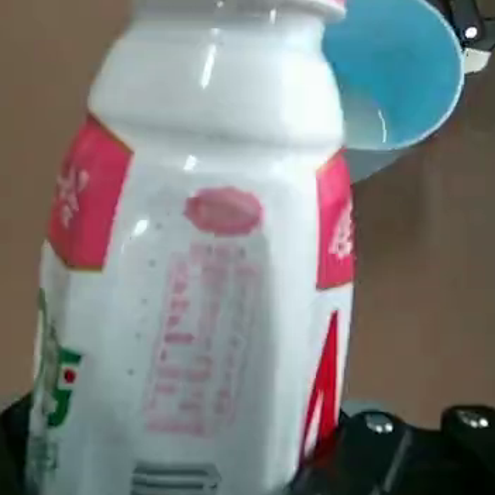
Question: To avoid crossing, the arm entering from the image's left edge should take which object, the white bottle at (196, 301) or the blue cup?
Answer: The white bottle

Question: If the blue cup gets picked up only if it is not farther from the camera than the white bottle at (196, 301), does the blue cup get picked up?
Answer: No

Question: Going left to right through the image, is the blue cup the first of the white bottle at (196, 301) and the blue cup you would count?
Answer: No

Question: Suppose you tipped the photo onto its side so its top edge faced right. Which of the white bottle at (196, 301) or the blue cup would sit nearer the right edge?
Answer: The blue cup

